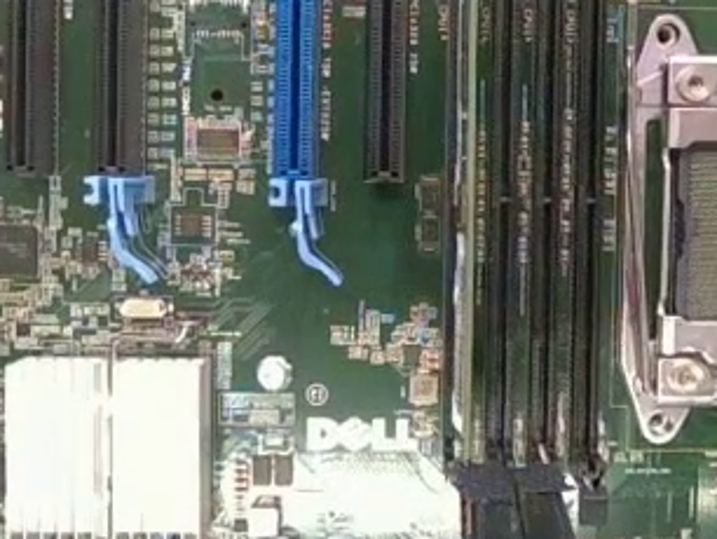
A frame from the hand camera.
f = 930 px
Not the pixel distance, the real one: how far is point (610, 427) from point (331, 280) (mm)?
approx. 76mm

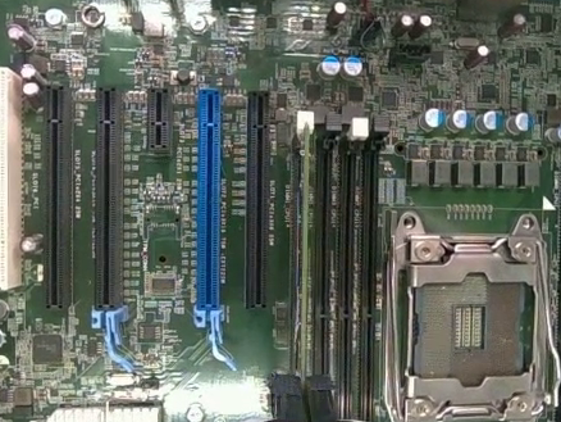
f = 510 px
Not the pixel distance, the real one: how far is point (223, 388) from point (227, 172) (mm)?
approx. 93mm

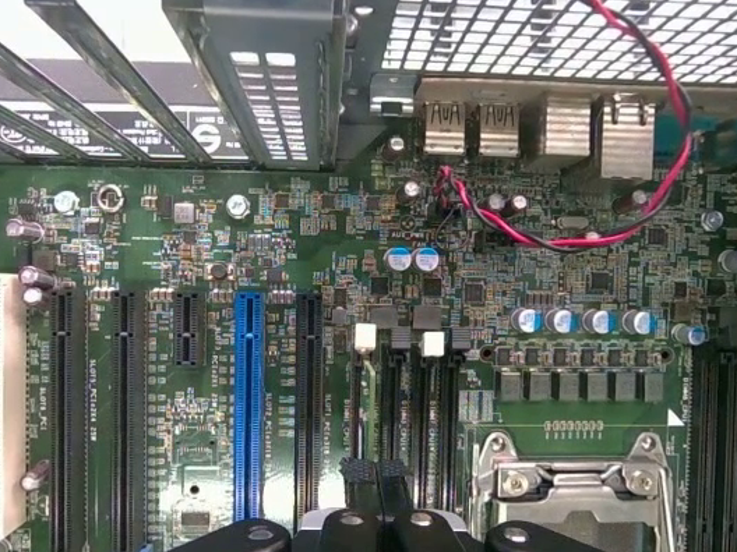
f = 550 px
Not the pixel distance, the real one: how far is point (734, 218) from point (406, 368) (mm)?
approx. 134mm

